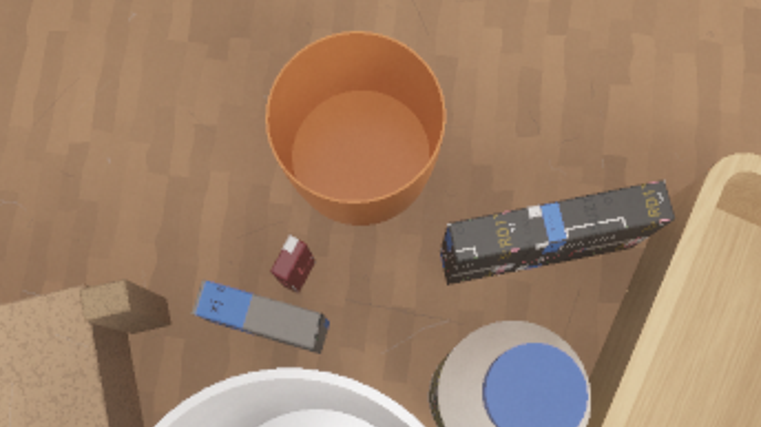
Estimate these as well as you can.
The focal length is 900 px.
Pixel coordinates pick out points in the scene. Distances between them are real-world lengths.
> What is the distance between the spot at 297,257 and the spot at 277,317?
~3 cm
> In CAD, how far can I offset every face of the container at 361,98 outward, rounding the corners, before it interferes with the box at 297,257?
~2 cm
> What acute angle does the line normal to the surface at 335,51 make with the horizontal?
~2 degrees
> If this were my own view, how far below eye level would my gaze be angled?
~78 degrees
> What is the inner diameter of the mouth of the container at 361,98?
~8 cm
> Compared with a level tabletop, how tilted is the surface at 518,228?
~0 degrees
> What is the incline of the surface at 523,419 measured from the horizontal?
~0 degrees
